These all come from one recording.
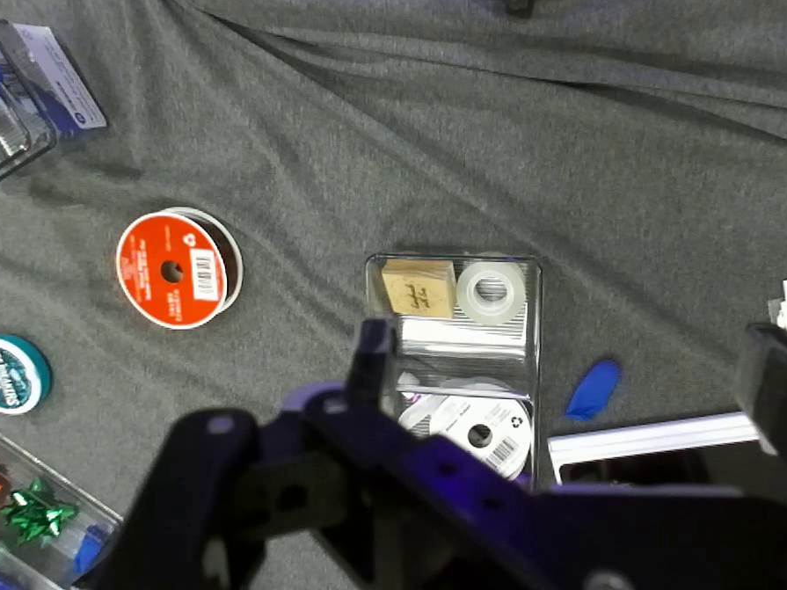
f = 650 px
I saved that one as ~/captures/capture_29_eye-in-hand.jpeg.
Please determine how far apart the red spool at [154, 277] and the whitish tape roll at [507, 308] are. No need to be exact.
12 inches
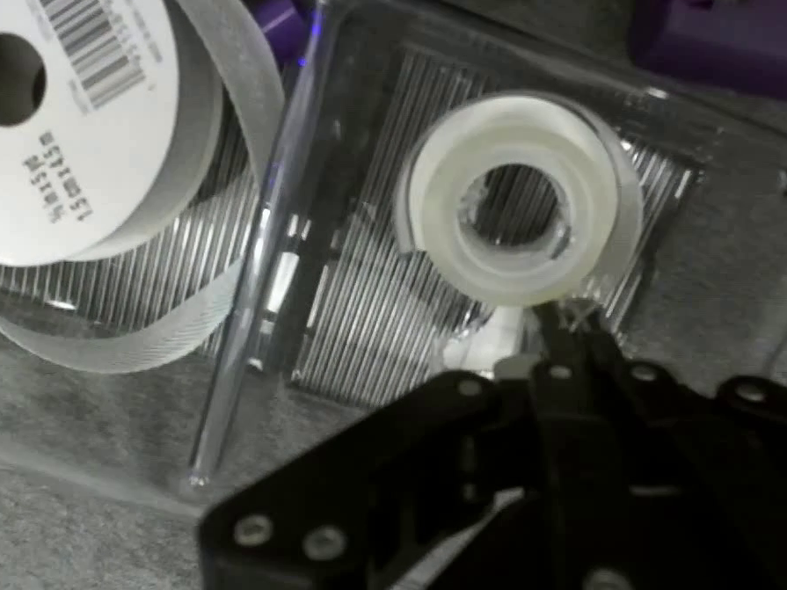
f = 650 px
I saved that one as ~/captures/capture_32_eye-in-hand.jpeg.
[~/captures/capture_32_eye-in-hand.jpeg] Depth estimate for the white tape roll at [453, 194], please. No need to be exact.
6 inches
